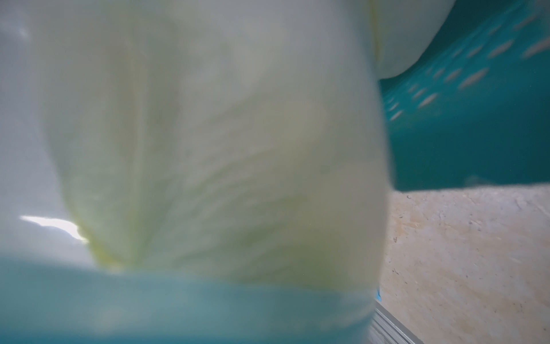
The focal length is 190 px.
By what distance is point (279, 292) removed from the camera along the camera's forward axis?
13.8 cm

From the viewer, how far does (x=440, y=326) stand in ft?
0.697

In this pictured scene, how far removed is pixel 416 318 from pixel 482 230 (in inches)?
6.94

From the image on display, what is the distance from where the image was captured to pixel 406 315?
0.857ft

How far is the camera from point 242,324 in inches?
4.94

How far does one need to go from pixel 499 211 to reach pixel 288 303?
149 millimetres

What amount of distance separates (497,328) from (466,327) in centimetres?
3.2

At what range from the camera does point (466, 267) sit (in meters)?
0.158

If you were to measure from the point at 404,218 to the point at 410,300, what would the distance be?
12.3cm

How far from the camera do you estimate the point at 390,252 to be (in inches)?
9.27

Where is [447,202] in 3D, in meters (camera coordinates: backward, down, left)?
(-0.149, 0.016, -0.137)

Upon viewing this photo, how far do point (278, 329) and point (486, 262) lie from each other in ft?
0.524

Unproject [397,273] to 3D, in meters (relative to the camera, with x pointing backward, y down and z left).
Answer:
(-0.241, 0.107, -0.158)

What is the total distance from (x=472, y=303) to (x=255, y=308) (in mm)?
191

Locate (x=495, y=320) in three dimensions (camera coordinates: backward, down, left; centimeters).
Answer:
(-15.5, 10.5, -18.2)

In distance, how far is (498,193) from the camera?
118 mm

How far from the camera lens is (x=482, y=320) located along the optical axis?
6.49 inches

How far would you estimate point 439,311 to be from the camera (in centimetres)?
20.5
